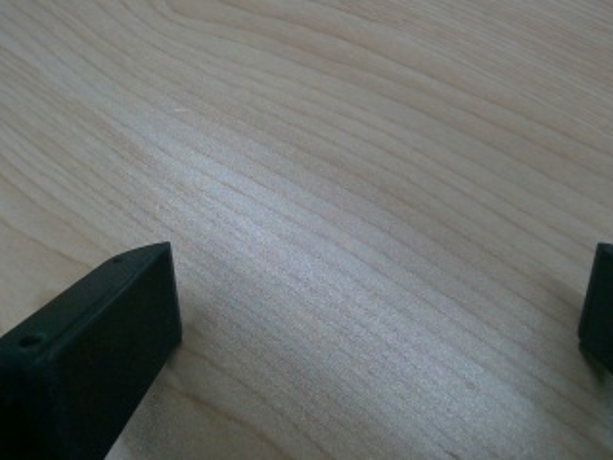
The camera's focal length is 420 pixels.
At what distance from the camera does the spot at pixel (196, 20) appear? I'd estimate 0.150m.
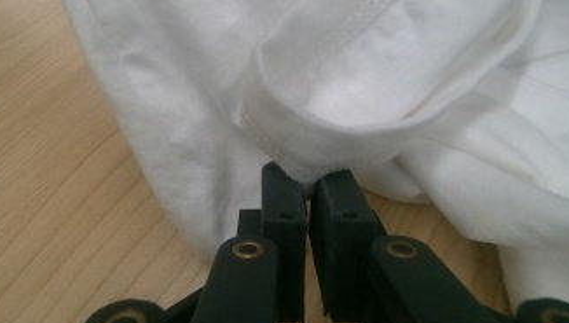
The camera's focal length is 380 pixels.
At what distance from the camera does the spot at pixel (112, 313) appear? I'd estimate 0.058m.
